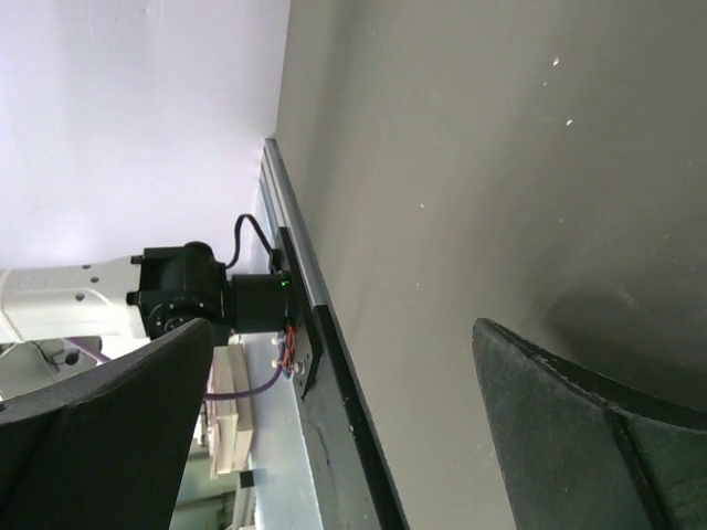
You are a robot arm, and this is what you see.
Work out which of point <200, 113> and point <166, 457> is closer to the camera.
Going with point <166, 457>.
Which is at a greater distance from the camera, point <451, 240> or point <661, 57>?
My answer is point <451, 240>.
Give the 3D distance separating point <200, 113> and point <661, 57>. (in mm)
I get 615 mm.
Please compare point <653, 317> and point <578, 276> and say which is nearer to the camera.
Point <653, 317> is closer.
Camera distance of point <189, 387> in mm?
Approximately 125 mm.
